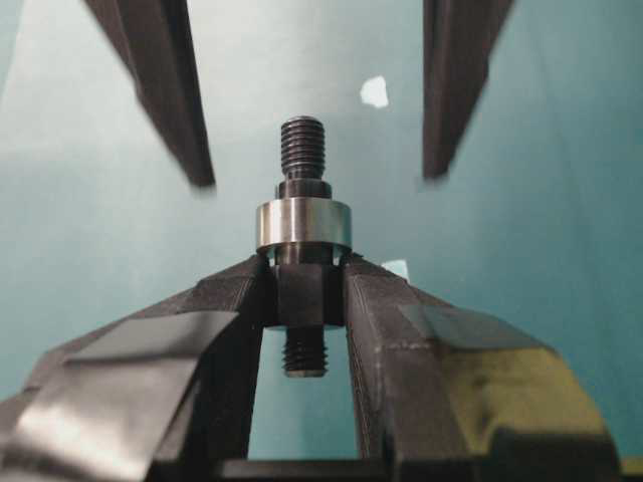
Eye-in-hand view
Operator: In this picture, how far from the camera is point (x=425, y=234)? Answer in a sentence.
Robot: The distance from the camera to point (x=425, y=234) comes out to 23.6 centimetres.
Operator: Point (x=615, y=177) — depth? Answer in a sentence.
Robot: In camera coordinates, point (x=615, y=177) has a depth of 23.5 centimetres.
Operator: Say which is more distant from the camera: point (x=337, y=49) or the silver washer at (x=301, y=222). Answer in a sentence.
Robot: As for point (x=337, y=49) and the silver washer at (x=301, y=222), the farther away is point (x=337, y=49).
